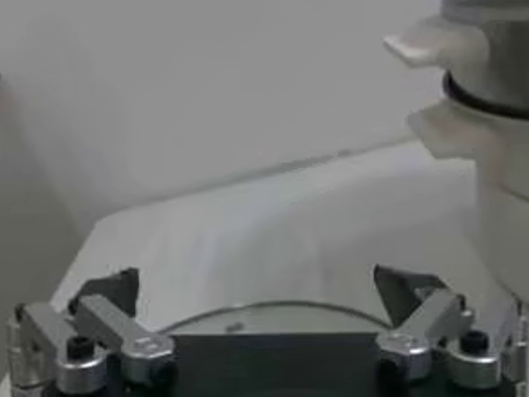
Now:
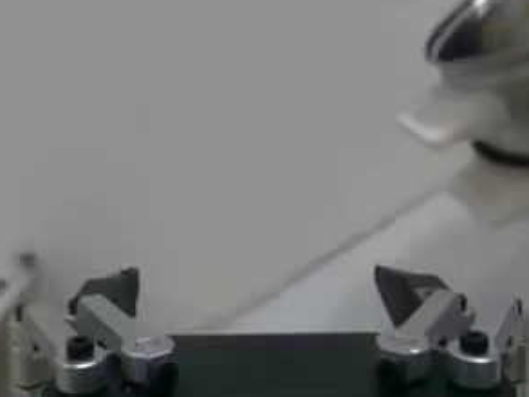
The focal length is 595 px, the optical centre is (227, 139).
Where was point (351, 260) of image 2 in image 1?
[295, 178]
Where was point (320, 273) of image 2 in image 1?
[262, 181]
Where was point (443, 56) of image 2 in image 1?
out of view
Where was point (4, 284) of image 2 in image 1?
out of view
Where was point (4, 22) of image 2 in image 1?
out of view
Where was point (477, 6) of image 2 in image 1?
out of view
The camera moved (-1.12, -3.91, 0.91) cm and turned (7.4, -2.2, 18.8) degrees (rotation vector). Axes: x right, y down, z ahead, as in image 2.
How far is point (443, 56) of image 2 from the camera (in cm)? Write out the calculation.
In image 1: out of view, so can't triangulate
Estimated depth ≈ 40.8 cm
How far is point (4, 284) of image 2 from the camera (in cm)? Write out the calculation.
In image 1: out of view, so can't triangulate
Estimated depth ≈ 70.3 cm
